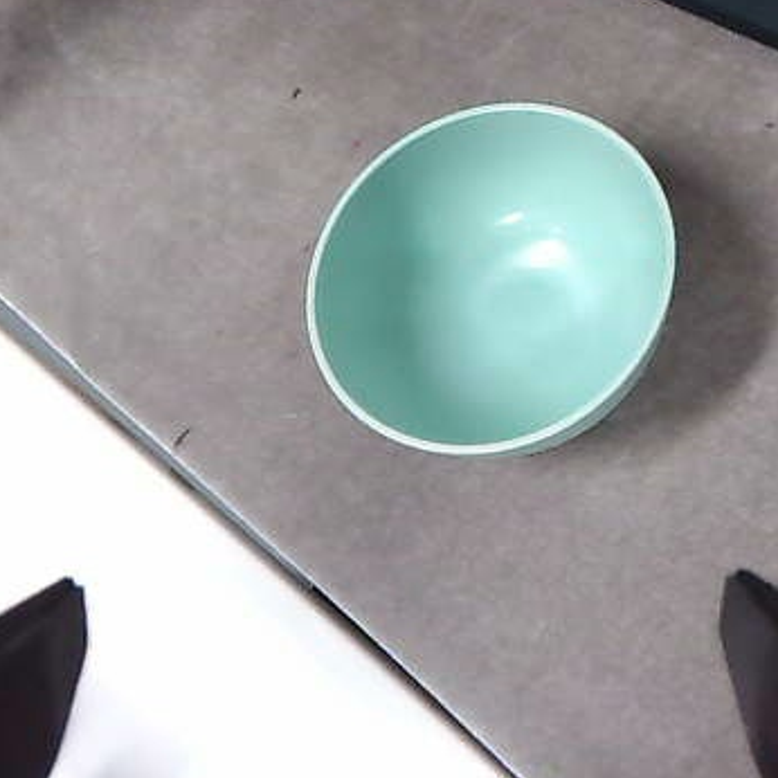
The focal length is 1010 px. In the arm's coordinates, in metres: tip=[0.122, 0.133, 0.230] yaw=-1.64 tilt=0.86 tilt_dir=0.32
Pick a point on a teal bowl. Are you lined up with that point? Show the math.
Teal bowl: at (493, 277)
Spot straight below the gripper: (688, 728)
Offset right in the image: about -0.052 m
Offset up in the image: about 0.155 m
Image right, in the arm's axes = (cos(yaw), sin(yaw)) = (cos(-1.64), sin(-1.64)) = (-0.069, -0.998)
Image up, in the arm's axes = (-sin(yaw), cos(yaw)) = (0.998, -0.069)
Move = offset right * image right + offset up * image up = -0.052 * (-0.069, -0.998) + 0.155 * (0.998, -0.069) = (0.158, 0.041) m
Goal = tip + move = (0.122, 0.133) + (0.158, 0.041) = (0.280, 0.174) m
Length of the move = sqrt(0.158^2 + 0.041^2) = 0.163 m
Lined up (within 0.02 m)? 0.163 >= 0.02, so no
